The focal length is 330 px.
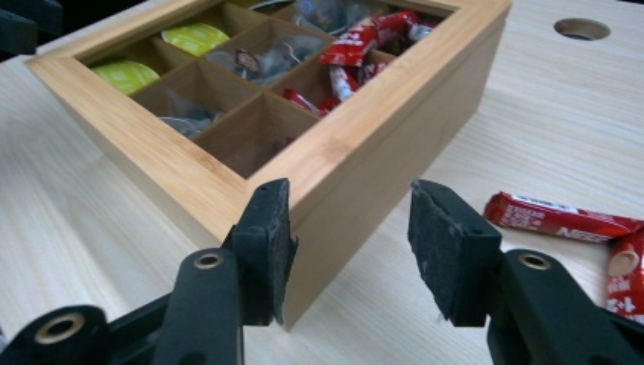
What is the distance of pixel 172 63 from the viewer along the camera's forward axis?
25.1cm

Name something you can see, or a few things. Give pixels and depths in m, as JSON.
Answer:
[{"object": "sachets", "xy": [562, 218], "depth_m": 0.180}, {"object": "box", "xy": [365, 165], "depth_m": 0.152}]

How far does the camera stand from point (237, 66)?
217 mm

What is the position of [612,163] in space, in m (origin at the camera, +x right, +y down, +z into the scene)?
(0.202, -0.013, 0.227)

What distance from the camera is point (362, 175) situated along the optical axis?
0.16 m

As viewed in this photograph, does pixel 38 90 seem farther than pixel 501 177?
Yes

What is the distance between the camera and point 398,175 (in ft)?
0.64

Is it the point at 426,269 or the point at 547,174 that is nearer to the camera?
the point at 426,269

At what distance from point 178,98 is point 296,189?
0.14 m

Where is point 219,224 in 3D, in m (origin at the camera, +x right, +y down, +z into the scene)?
(-0.036, 0.015, 0.118)

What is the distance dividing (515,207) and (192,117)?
0.21 m

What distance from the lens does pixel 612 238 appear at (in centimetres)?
17.7

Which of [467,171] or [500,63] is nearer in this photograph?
[467,171]

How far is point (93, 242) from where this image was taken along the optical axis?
22.6 centimetres

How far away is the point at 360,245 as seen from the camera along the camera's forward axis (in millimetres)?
203

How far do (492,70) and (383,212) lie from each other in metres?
0.20

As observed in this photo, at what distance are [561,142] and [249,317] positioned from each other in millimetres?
265

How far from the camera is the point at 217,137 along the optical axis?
0.586 feet
